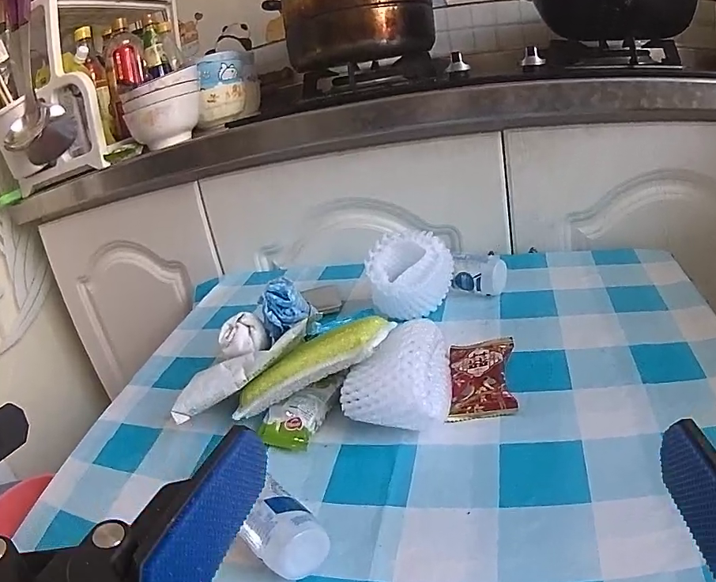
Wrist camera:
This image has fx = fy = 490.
Depth to the red snack packet, please. Use a full sentence.
Answer: From the look of it, the red snack packet is 13.7 in from the camera.
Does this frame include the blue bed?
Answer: Nope.
What distance separates the green packet @ [292, 421] from the camera? Tell me briefly.
Answer: The green packet @ [292, 421] is at a depth of 13.7 in.
